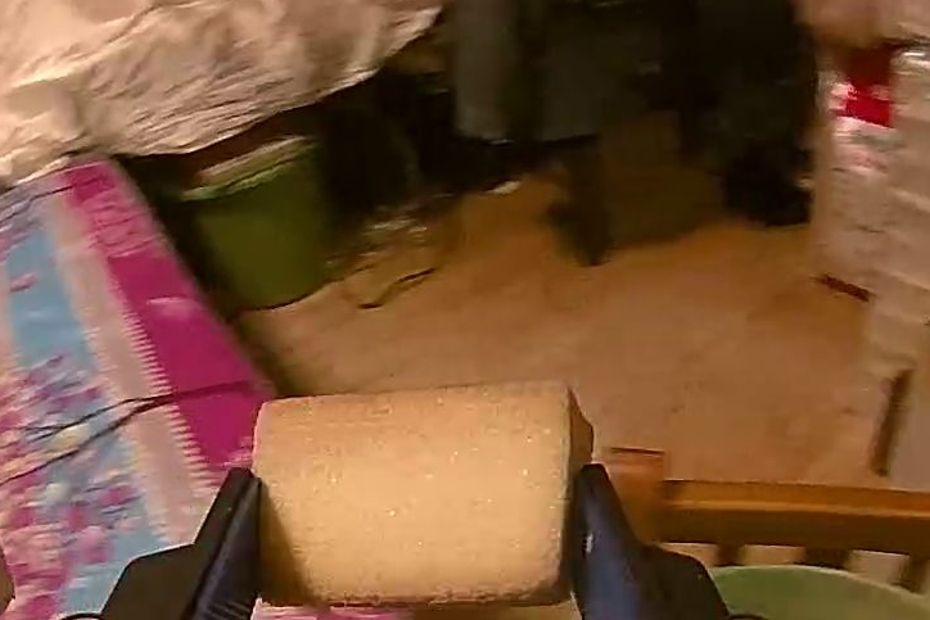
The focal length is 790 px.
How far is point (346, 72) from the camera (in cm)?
142.9
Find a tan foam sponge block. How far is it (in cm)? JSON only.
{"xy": [419, 496], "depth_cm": 11.9}
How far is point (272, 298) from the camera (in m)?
1.581
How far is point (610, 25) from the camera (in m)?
1.115
